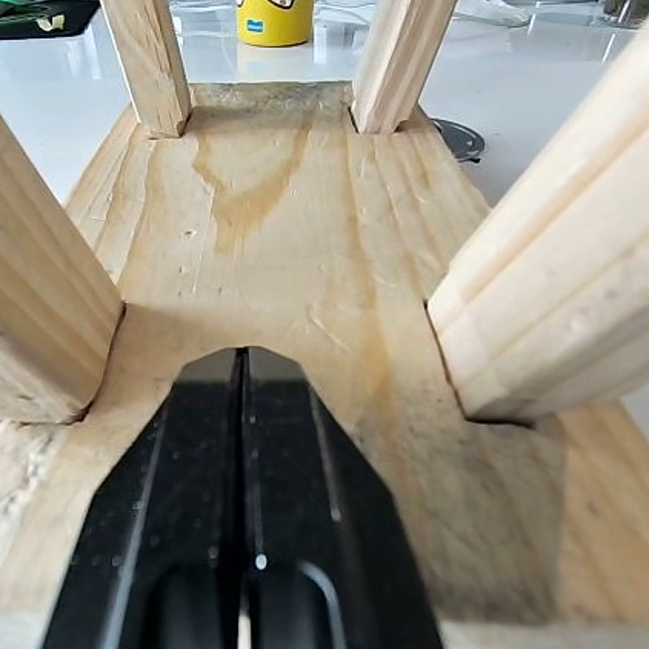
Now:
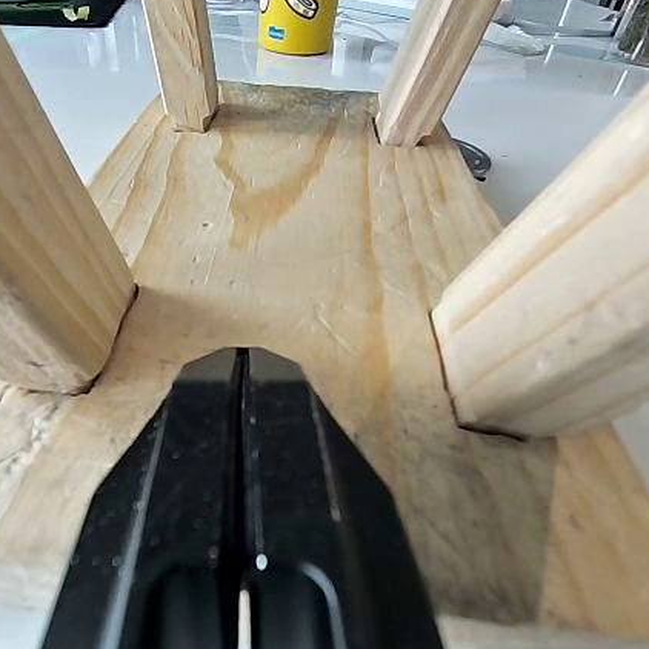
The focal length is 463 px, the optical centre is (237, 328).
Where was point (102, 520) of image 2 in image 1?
on the gripper
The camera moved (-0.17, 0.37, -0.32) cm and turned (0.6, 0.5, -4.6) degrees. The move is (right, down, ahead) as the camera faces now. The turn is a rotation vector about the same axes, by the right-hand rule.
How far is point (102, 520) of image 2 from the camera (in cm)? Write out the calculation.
In image 1: it moves with the camera, so can't triangulate
Depth by eye ≈ 5.8 cm
